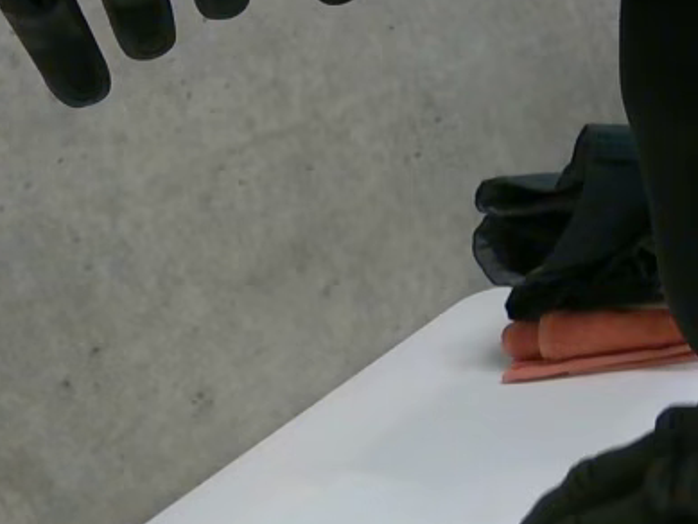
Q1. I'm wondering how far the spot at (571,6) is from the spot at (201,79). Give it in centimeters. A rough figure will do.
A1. About 80 centimeters apart.

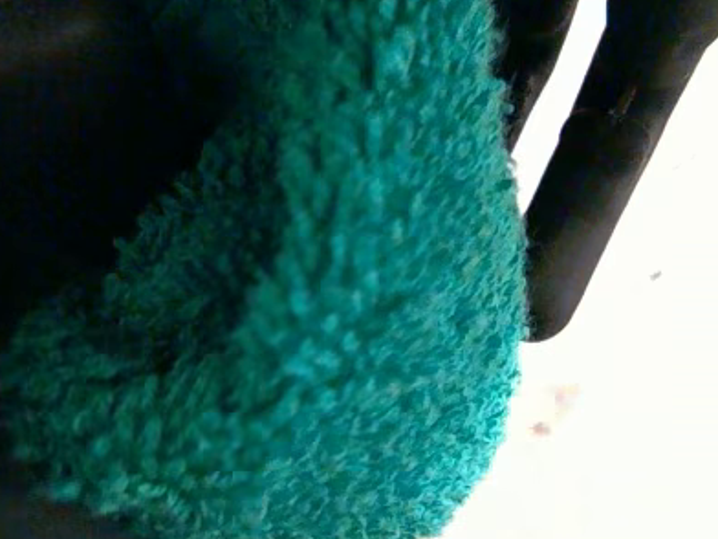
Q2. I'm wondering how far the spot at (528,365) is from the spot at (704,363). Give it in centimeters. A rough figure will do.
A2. About 13 centimeters apart.

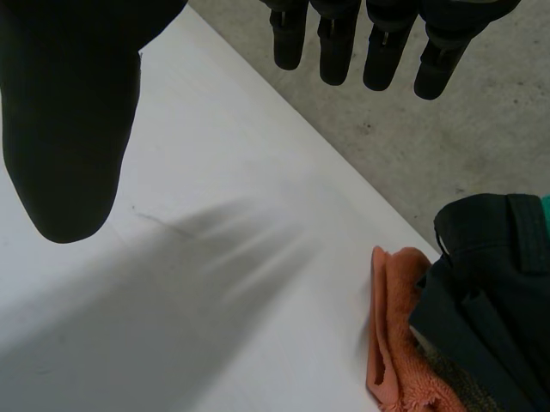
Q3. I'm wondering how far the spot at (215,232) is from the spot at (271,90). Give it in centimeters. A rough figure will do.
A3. About 50 centimeters apart.

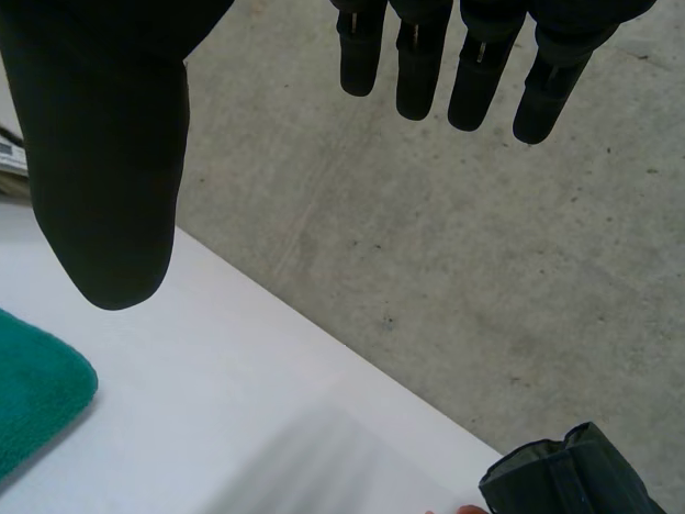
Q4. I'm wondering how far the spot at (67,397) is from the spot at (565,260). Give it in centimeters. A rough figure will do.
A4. About 59 centimeters apart.

